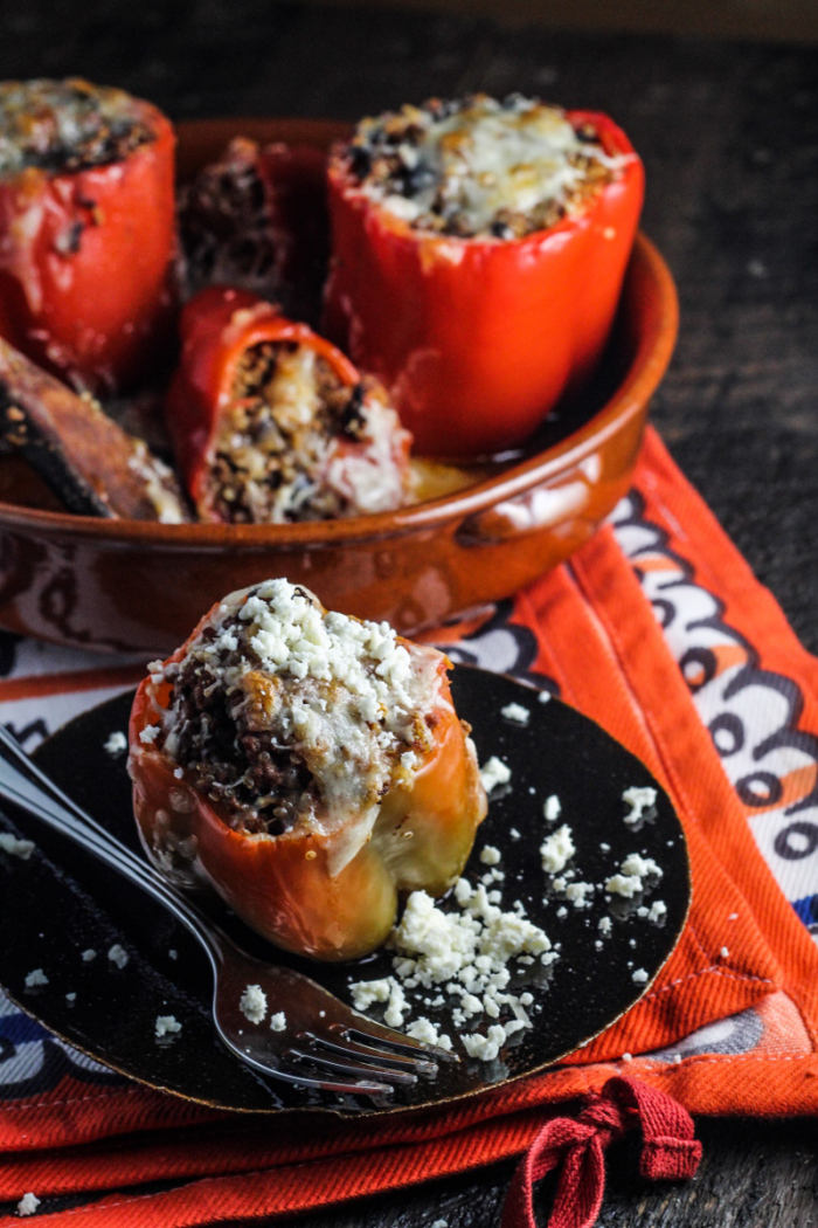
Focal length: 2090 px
To fit around the stuffed pepper at (303, 771), the fingers should spread 8 cm.
The red bell pepper at (309, 851) measures 8 cm across.
In camera coordinates, the stuffed pepper at (303, 771) has a depth of 48 cm.
